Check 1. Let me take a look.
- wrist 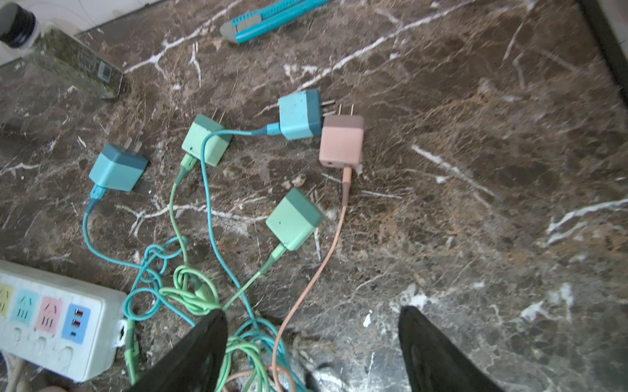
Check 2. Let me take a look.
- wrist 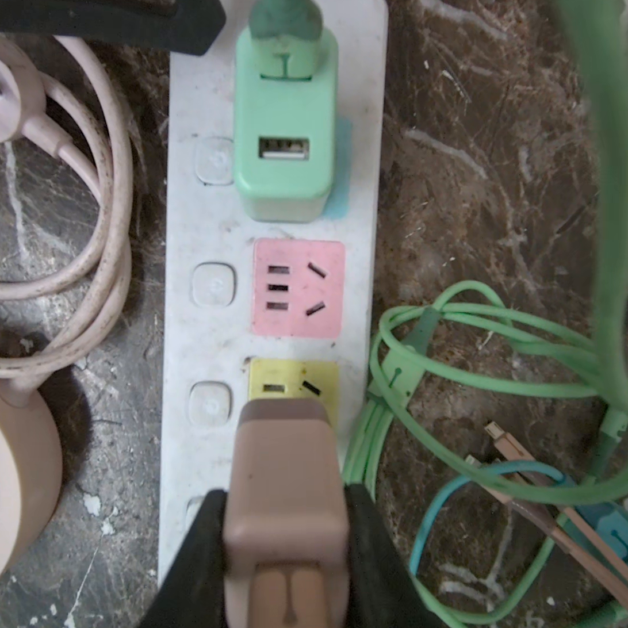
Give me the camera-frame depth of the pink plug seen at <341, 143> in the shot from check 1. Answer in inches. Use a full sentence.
The pink plug seen at <341, 143> in the shot from check 1 sits 9 inches from the camera.

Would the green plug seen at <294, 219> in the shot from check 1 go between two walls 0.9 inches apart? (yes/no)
No.

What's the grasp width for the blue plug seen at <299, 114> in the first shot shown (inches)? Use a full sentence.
The true width of the blue plug seen at <299, 114> in the first shot shown is 2 inches.

